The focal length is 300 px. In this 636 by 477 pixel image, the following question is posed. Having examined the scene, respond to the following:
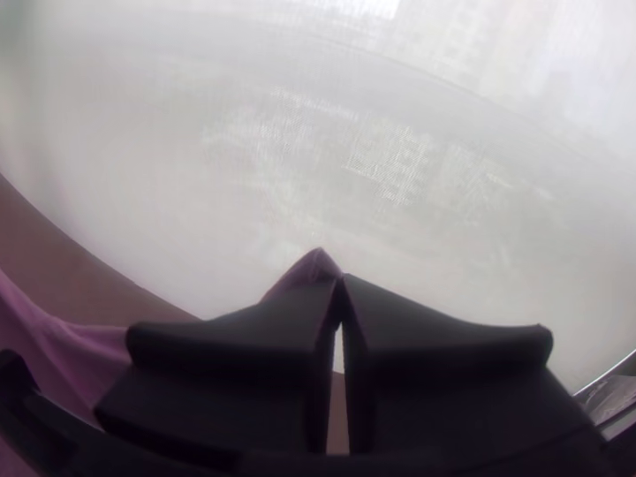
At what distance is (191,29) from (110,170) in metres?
0.196

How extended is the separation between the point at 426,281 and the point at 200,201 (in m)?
0.259

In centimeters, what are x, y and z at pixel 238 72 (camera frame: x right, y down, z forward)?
(-9.0, -17.5, 28.4)

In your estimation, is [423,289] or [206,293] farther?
[423,289]

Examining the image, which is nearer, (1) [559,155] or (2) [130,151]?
(1) [559,155]

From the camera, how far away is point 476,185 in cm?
28.3

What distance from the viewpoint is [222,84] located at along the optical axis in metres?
0.290

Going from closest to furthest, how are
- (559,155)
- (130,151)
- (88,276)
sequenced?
(88,276) → (559,155) → (130,151)

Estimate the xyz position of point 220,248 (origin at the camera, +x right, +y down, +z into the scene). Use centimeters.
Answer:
(-9.3, 1.1, 28.0)

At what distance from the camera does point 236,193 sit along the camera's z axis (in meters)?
0.317

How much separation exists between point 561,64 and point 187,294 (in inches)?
17.23

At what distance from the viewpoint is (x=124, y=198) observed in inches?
11.35

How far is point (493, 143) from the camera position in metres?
0.269

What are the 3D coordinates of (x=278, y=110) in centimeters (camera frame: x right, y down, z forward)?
(-4.2, -12.9, 29.0)

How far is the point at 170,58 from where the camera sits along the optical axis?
0.288m

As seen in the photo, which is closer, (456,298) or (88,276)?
(88,276)

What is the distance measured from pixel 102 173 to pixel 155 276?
17.6 cm

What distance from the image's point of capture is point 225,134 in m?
0.295

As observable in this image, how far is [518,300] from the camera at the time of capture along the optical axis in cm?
30.8

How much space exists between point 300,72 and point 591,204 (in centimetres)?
38.6

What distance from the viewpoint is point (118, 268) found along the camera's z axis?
0.227 m

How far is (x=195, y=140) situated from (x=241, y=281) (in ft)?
0.533

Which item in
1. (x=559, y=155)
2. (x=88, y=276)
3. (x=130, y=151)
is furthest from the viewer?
(x=130, y=151)
